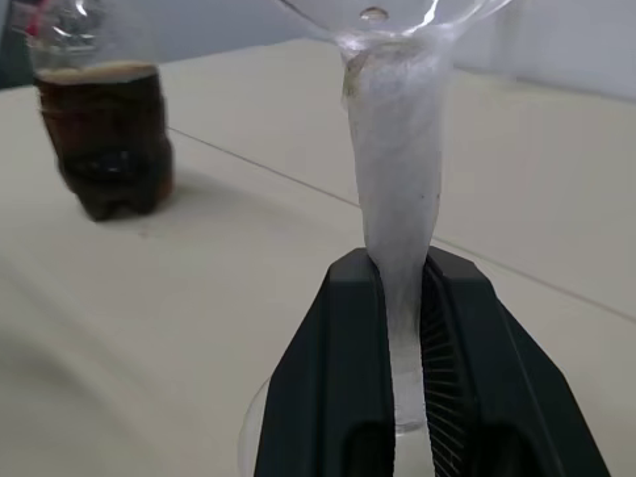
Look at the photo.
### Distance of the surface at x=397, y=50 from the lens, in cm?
7

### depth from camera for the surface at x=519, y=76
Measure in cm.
58

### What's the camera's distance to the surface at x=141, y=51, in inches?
11

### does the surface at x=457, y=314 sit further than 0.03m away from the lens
yes

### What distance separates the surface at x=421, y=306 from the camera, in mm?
88

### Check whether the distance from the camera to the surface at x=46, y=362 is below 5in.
no

